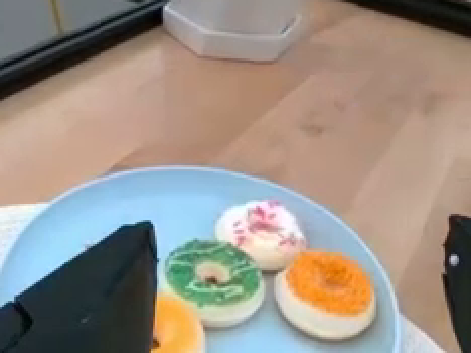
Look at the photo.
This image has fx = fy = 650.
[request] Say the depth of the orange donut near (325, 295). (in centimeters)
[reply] Maybe 30.9 centimeters.
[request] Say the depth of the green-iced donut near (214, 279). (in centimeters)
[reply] Maybe 31.7 centimeters.
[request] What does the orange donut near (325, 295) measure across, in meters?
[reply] I'd estimate 0.047 meters.
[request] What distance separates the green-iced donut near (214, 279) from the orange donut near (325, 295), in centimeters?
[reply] About 5.4 centimeters apart.
